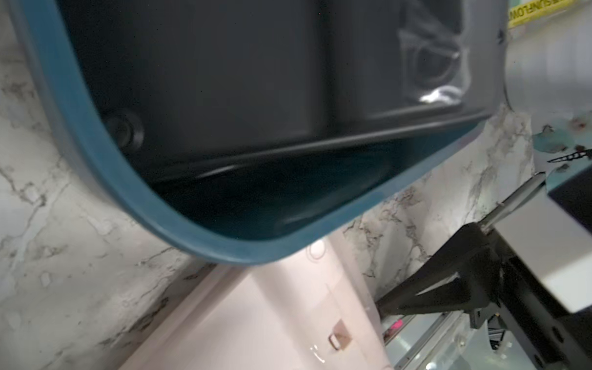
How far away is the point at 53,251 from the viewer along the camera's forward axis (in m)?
0.096

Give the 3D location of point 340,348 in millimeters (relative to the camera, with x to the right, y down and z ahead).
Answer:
(20, 73, 157)

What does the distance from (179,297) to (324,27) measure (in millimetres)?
106

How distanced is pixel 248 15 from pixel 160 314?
0.106m

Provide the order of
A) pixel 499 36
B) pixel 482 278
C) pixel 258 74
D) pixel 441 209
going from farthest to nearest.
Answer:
pixel 441 209
pixel 482 278
pixel 499 36
pixel 258 74

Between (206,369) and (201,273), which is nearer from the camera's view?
(206,369)

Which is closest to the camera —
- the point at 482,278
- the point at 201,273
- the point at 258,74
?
the point at 258,74

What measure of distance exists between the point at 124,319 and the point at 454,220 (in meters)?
0.318

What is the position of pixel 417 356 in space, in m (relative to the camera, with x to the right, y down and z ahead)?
(0.095, 0.131, 0.279)

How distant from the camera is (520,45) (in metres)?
0.496

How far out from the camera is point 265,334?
131 mm

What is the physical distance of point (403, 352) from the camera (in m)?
0.264

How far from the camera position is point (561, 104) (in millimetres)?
494

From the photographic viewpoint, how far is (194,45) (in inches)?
3.12

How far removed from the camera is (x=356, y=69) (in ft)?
0.316

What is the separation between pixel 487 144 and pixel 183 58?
424 mm

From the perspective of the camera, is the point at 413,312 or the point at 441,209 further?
the point at 441,209

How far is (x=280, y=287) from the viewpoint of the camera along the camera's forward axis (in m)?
0.136

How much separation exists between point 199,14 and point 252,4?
0.014 metres

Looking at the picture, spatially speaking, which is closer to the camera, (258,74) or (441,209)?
(258,74)

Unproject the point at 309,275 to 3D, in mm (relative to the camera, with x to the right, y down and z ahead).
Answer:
(5, 37, 145)

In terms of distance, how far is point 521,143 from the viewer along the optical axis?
0.532 metres

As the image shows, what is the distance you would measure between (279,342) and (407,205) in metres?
0.179
